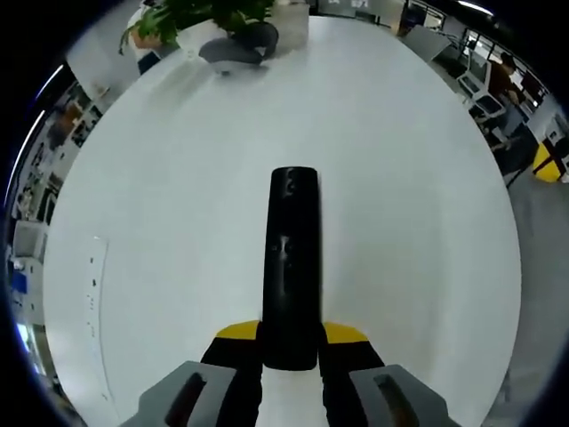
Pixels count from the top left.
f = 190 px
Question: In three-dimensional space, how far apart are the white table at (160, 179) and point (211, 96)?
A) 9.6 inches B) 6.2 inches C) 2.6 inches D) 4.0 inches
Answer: B) 6.2 inches

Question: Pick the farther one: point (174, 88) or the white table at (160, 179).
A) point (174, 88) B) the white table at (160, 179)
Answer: A) point (174, 88)

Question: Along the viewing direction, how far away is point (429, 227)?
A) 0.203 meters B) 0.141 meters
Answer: B) 0.141 meters

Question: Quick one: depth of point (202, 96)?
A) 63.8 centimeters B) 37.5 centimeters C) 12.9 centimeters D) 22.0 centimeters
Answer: D) 22.0 centimeters

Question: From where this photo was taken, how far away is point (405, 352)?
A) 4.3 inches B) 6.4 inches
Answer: A) 4.3 inches

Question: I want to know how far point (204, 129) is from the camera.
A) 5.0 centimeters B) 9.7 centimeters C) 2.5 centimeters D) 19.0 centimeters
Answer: D) 19.0 centimeters

